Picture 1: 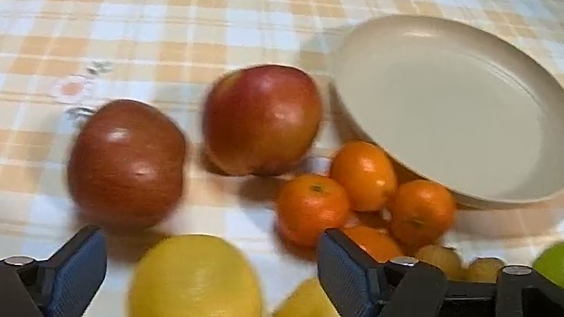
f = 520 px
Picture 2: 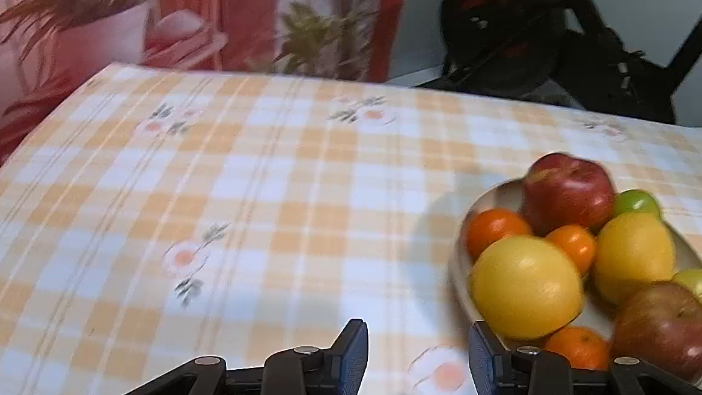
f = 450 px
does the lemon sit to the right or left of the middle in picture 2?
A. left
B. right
B. right
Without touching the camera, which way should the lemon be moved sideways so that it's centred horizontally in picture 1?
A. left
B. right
B. right
